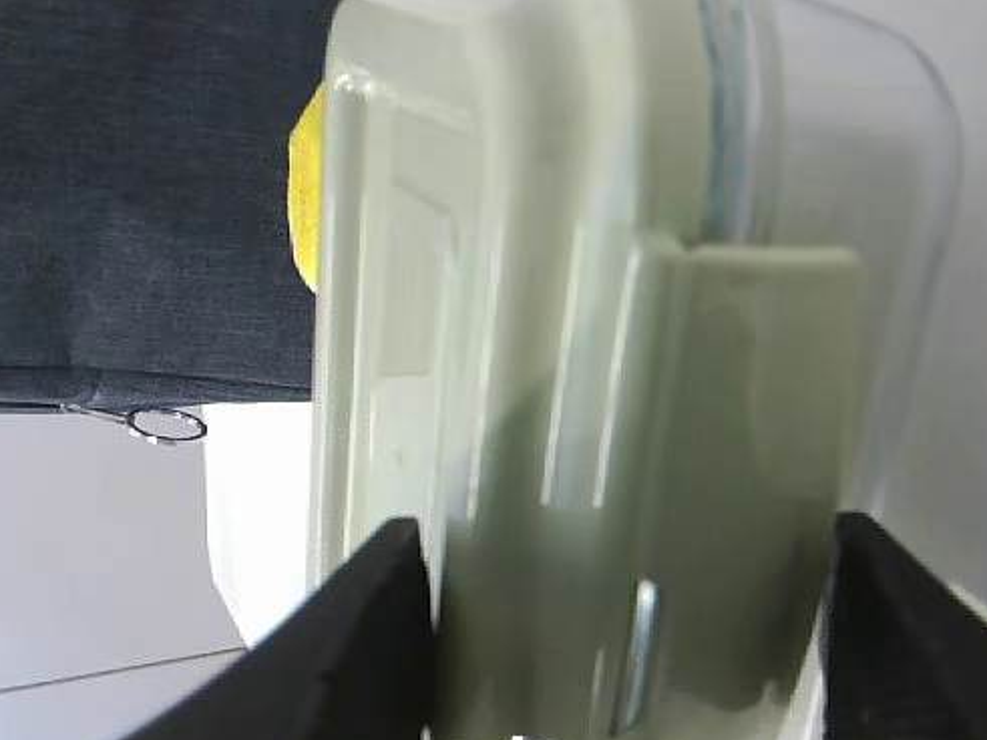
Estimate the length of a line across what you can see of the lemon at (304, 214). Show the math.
Physical span ≈ 4.5 cm
Opposite edges: (303, 280), (306, 105)
Span in pixels = √((306 - 303)² + (280 - 105)²) = 175 px
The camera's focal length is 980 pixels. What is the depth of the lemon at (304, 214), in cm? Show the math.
Distance = focal length × physical span / span in pixels = 980 × 4.5 / 175 = 25.2 cm
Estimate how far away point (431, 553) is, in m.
0.112
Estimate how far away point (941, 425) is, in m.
0.126
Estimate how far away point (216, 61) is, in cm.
33.1
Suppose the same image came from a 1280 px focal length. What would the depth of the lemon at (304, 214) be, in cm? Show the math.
Distance = focal length × physical span / span in pixels = 1280 × 4.5 / 175 = 32.9 cm
